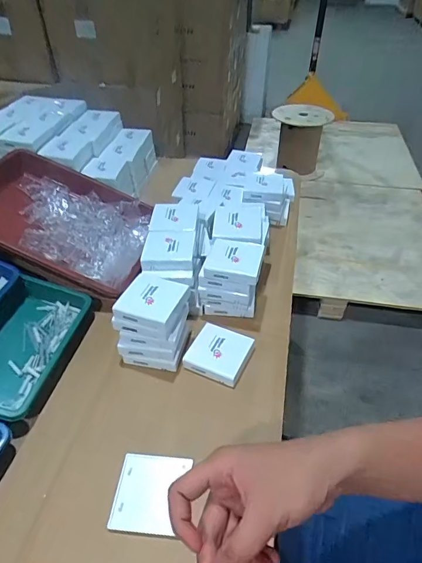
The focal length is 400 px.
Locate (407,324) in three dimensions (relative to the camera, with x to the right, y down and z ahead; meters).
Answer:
(0.829, 0.180, 1.679)

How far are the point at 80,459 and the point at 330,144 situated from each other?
98.49 inches

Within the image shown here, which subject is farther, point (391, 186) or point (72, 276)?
point (391, 186)

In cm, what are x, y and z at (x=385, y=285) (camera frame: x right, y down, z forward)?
(78.4, 2.0, 177.8)

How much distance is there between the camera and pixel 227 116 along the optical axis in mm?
2422

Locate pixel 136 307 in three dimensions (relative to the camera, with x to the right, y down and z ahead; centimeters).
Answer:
(-10.7, 3.6, 56.6)

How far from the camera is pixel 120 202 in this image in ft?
2.764

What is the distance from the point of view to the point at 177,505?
0.310m

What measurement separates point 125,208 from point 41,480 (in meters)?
0.532

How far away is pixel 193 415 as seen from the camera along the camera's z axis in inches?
23.22

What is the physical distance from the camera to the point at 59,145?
2.774 ft

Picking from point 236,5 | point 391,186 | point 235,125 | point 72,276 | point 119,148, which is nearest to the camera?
point 72,276

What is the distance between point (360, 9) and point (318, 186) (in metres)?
0.862

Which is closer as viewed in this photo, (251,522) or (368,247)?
(251,522)

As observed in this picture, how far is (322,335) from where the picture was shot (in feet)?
5.586

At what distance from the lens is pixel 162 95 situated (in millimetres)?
1977

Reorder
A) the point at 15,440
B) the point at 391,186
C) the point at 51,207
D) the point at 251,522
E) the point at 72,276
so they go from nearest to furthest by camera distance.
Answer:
the point at 251,522, the point at 15,440, the point at 72,276, the point at 51,207, the point at 391,186

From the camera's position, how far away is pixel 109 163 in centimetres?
87.2

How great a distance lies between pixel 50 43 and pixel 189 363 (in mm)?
1326

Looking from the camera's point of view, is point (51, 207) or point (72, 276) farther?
point (51, 207)

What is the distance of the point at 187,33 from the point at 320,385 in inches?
61.73

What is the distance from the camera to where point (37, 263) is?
0.672 metres

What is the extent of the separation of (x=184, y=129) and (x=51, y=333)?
196.3 cm
